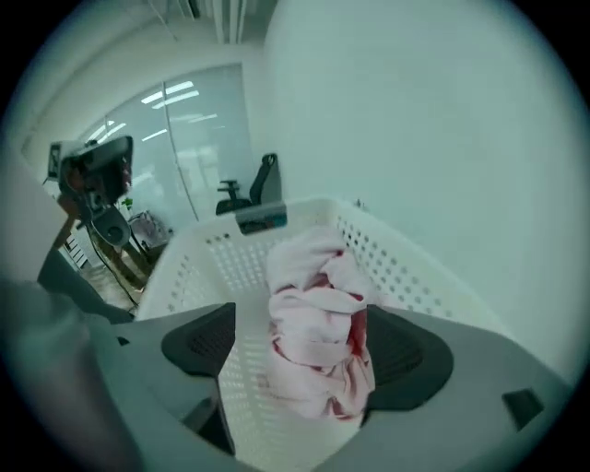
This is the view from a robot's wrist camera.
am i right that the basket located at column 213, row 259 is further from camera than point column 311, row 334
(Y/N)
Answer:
Y.
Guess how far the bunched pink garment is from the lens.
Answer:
About 153 millimeters.
